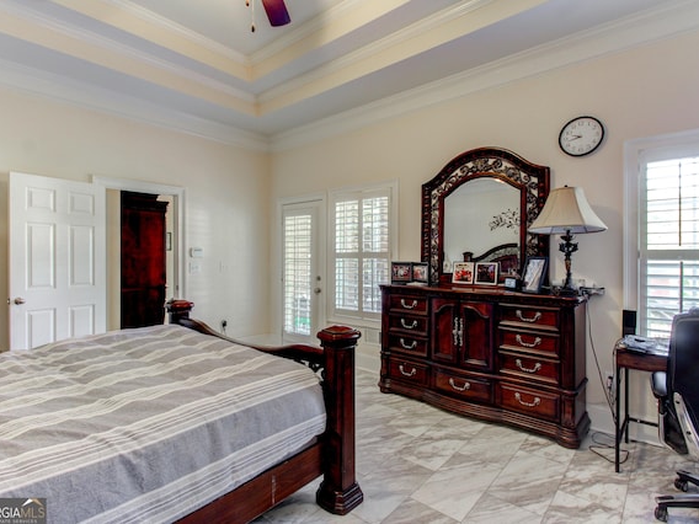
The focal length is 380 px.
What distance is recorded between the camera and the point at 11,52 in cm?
323

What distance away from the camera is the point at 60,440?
3.92 ft

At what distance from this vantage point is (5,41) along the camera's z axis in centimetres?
306

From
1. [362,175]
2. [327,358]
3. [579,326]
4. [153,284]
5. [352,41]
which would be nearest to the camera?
[327,358]

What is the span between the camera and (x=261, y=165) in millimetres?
5472

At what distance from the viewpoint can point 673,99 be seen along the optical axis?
8.21 ft

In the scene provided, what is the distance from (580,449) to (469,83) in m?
3.10

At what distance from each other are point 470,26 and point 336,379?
2706 mm

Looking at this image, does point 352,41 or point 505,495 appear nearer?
point 505,495

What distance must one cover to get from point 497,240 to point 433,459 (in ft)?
6.06

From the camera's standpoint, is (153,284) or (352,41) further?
(153,284)

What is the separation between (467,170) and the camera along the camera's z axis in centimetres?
345

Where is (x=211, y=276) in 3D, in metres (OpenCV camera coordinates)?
(-1.77, 0.18, 4.92)

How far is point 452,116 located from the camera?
3.61m

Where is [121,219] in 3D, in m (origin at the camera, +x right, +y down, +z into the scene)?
(-3.05, -0.57, 5.17)

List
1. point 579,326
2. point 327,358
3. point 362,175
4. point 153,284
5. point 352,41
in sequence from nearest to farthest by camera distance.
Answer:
point 327,358 < point 579,326 < point 352,41 < point 362,175 < point 153,284

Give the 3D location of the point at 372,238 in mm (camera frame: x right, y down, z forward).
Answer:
(265, -271, 4255)

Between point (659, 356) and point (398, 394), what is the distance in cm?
205

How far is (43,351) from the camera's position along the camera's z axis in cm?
228

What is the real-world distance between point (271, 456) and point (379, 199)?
3.07 metres

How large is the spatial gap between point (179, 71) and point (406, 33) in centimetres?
232

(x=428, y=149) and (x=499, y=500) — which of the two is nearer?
(x=499, y=500)

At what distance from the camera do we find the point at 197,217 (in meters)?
4.77
